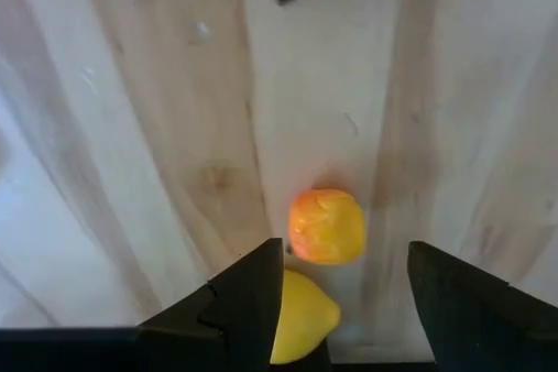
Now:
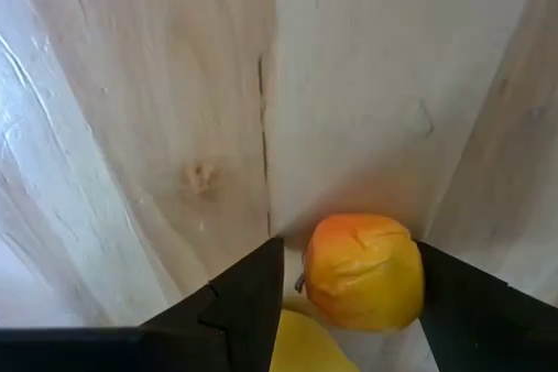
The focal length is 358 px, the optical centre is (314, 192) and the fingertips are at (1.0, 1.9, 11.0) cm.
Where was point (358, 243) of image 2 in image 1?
[318, 206]
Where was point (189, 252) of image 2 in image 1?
[211, 228]
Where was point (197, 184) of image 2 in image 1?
[213, 177]
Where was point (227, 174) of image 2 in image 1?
[232, 170]
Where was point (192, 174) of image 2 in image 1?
[209, 171]
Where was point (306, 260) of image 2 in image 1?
[288, 225]
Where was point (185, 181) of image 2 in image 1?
[205, 176]
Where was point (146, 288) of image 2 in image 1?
[181, 261]
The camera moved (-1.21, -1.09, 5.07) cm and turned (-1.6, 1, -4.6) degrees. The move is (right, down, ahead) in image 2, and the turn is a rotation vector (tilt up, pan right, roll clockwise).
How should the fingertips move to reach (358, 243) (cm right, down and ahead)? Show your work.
Match in image 1: (318, 206)
Lens distortion: small
Without the rotation = (318, 206) rotated by (1.6, -1, 4.6) degrees = (311, 196)
Parallax in x = 311 - 358 = -47 px
Pixels from centre = 311 - 314 = -3 px
Depth = (focal length * move right - pixels from centre * move ahead) / parallax = (358 * (-1.21) - (-3) * 5.07) / (-47) = (-433.18 - (-15.21)) / (-47) = -417.97 / (-47) = 8.9 cm
Right of the camera = (x - centre x) * depth / focal length = (358 - 314) * 8.9 / 358 = 1.1 cm
Down from the camera = (y - centre y) * depth / focal length = (243 - 192) * 8.9 / 358 = 1.3 cm
From the fingertips = (right, down, depth) - fingertips = (1.1, 1.3, 8.9) - (1.0, 1.9, 11.0) = (0.1, -0.6, -2.1) cm
If I closed now, would that point be between the fingertips? maybe
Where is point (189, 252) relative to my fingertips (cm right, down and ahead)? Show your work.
Match in image 1: (211, 228)
Lens distortion: small
Without the rotation = (211, 228) rotated by (1.6, -1, 4.6) degrees = (202, 209)
Parallax in y = 209 - 252 = -43 px
Pixels from centre = 209 - 192 = 17 px
Depth = (focal length * move down - pixels from centre * move ahead) / parallax = (358 * (-1.09) - 17 * 5.07) / (-43) = (-390.22 - 86.19) / (-43) = -476.41 / (-43) = 11.1 cm
Right of the camera = (x - centre x) * depth / focal length = (189 - 314) * 11.1 / 358 = -3.9 cm
Down from the camera = (y - centre y) * depth / focal length = (252 - 192) * 11.1 / 358 = 1.9 cm
From the fingertips = (right, down, depth) - fingertips = (-3.9, 1.9, 11.1) - (1.0, 1.9, 11.0) = (-4.9, 0.0, 0.1) cm
If I closed now, would that point be between the fingertips? maybe
